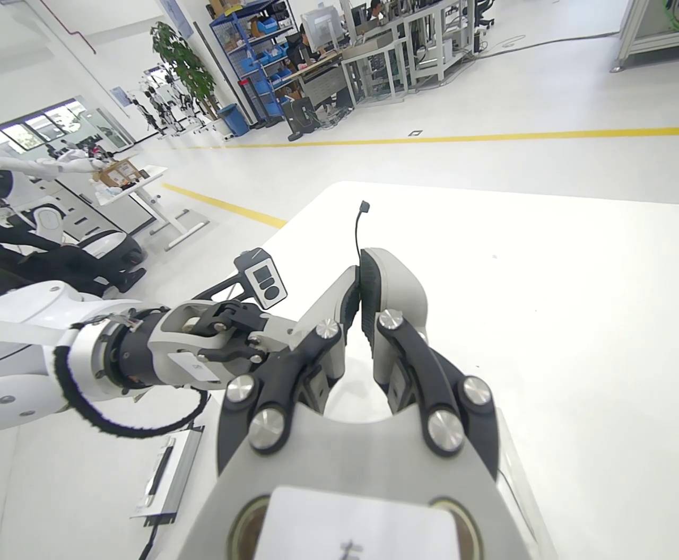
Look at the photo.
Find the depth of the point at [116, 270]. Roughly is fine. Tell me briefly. The point at [116, 270] sits 84 in from the camera.
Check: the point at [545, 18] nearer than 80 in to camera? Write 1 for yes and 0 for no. 0
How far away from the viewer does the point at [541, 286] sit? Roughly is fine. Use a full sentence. In camera coordinates, the point at [541, 286] has a depth of 13 in.
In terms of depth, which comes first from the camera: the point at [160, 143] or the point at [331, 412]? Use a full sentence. Between the point at [160, 143] and the point at [331, 412], the one closer to the camera is the point at [331, 412].
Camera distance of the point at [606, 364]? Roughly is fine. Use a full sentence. The distance from the camera to the point at [606, 364] comes out to 10 in.
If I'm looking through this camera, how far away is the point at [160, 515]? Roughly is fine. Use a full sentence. The point at [160, 515] appears at a camera distance of 33 in.
